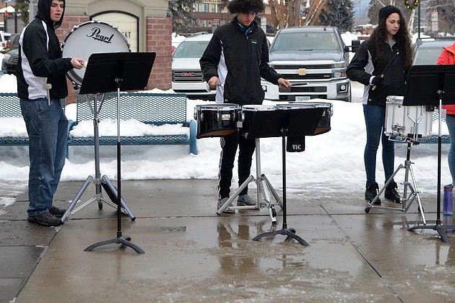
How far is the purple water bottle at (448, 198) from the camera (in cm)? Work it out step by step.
Opposite edges: (448, 184), (447, 215)
True span ≈ 30.9 cm
Apparent span = √((448 - 447)² + (215 - 184)²) = 31 px
Focal length ≈ 720 px
Distance = focal length · true span / apparent span = 720 · 30.9 / 31 = 717.7 cm
